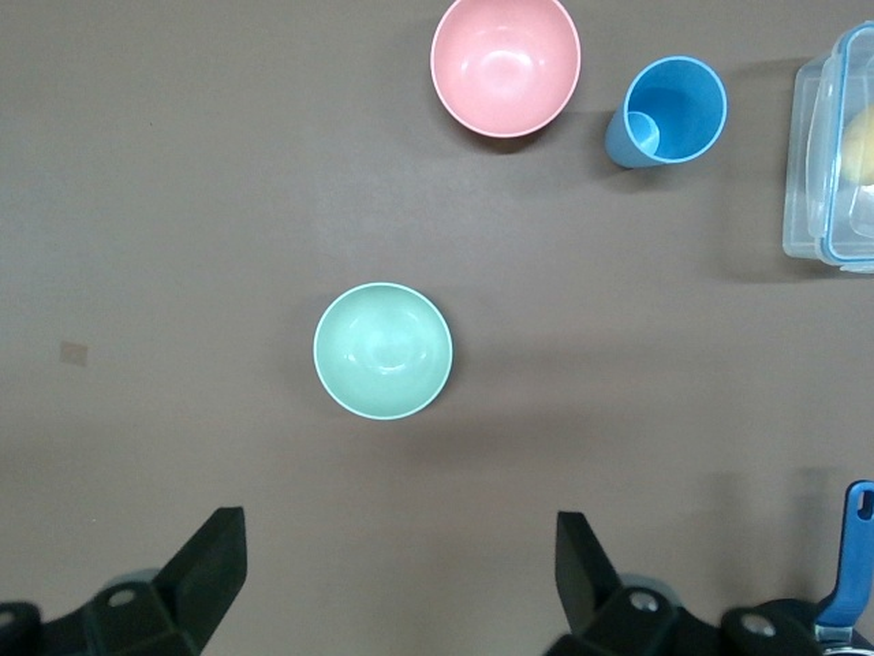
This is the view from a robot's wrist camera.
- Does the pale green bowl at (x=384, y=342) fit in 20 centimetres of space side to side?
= yes
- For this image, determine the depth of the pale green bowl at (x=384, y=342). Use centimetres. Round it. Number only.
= 55
